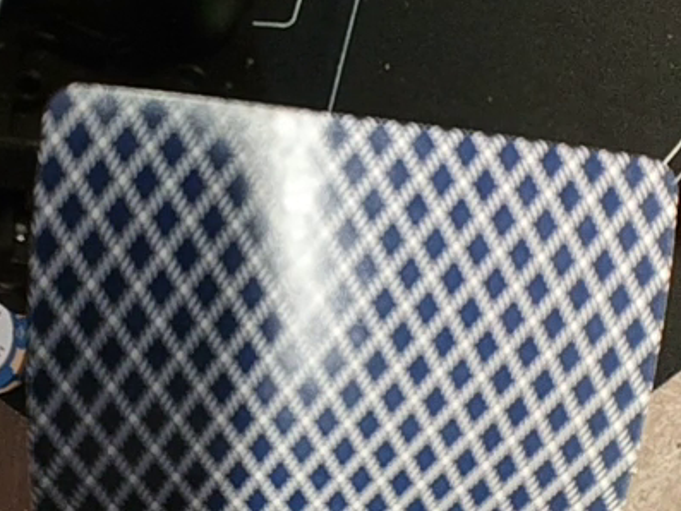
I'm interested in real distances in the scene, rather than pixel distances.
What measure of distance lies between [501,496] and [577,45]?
0.171 metres

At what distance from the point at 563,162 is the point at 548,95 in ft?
0.465

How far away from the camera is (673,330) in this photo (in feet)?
0.507

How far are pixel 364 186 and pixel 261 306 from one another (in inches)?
0.51

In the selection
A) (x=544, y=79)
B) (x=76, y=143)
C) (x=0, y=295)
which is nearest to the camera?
(x=76, y=143)

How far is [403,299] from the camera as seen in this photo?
0.158 feet

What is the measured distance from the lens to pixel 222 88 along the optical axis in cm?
11.6

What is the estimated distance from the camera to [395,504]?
0.164 feet

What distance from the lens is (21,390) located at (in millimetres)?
177

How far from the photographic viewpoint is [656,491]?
0.148 metres

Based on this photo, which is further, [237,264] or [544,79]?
[544,79]

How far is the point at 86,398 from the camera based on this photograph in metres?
0.046

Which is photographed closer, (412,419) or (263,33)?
(412,419)

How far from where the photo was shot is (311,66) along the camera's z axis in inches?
7.42

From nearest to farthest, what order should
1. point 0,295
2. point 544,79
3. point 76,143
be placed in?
point 76,143
point 0,295
point 544,79

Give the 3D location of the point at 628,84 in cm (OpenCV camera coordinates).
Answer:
(9.7, -5.7, 17.2)

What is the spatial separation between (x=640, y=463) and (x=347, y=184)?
0.502 ft

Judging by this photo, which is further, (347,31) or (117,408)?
(347,31)

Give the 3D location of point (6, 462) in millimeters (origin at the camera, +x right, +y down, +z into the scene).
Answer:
(-121, 75, 176)

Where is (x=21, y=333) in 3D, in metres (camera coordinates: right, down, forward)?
(-0.107, 0.026, 0.171)

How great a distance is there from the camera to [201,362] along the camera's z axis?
4.7 centimetres

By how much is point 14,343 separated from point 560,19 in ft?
0.713
